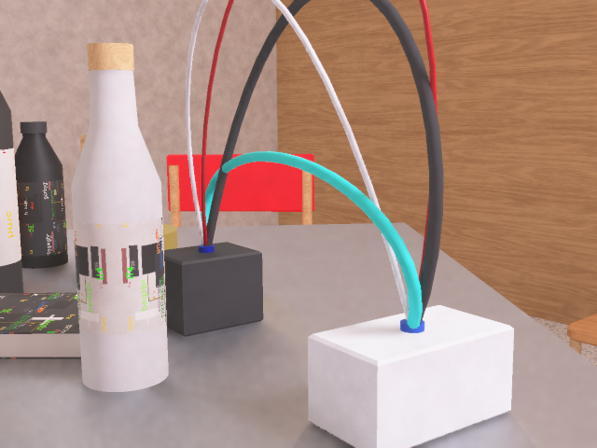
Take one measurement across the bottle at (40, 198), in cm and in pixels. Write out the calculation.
Actual size ~ 17.1 cm
Edge pixels: (35, 121), (45, 267)
Size in pixels = sqrt((45 - 35)**2 + (267 - 121)**2) = 146 px
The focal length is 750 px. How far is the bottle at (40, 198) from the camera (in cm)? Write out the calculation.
Depth = focal length * actual size / size in pixels = 750 * 17.1 / 146 = 87.8 cm
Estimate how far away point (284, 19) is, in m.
0.56
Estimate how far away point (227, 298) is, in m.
0.64
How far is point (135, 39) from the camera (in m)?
4.03
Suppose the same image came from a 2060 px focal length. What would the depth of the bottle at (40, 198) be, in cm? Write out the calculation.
Depth = focal length * actual size / size in pixels = 2060 * 17.1 / 146 = 241.3 cm
